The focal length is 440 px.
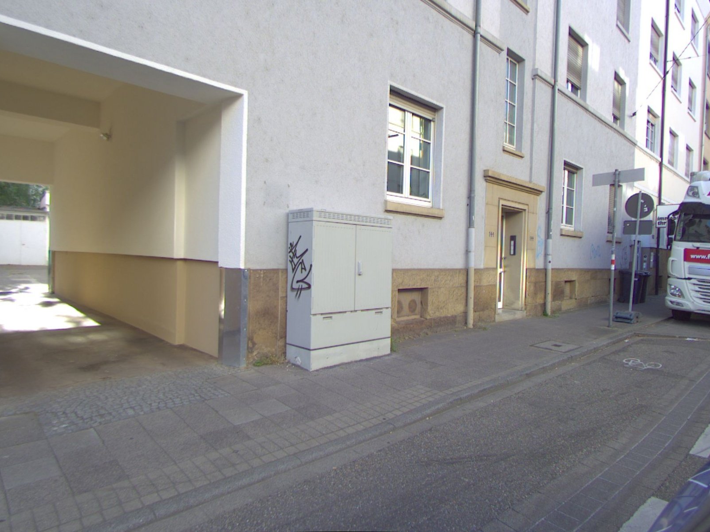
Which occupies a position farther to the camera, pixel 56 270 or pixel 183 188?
pixel 56 270

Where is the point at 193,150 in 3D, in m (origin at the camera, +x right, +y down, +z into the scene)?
(-2.22, -1.53, 6.01)

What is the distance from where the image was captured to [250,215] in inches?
202

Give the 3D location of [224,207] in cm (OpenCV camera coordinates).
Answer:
(-156, -68, 524)

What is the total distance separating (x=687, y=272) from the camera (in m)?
10.7

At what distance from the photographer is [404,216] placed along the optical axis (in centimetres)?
709

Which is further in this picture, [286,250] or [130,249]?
[130,249]

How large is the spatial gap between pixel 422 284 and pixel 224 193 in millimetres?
3635

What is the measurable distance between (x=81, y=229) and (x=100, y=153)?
6.86 ft

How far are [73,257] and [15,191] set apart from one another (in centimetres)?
3365

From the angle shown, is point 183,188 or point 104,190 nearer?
point 183,188

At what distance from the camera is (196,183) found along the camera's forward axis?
5966 millimetres

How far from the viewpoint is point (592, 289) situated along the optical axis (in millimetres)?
13007

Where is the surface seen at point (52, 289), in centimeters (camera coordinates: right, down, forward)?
(-870, 64, 1256)

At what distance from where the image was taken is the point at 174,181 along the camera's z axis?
20.2 feet

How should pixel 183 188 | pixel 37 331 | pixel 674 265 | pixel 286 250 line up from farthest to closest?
pixel 674 265, pixel 37 331, pixel 183 188, pixel 286 250

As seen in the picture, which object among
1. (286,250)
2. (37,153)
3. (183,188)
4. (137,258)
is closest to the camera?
(286,250)

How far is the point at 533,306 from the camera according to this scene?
34.0ft

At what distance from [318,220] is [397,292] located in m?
2.30

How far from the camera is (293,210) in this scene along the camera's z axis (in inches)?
212

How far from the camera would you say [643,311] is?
39.2 feet

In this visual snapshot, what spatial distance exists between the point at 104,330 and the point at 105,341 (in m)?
1.01

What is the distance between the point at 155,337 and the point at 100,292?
138 inches
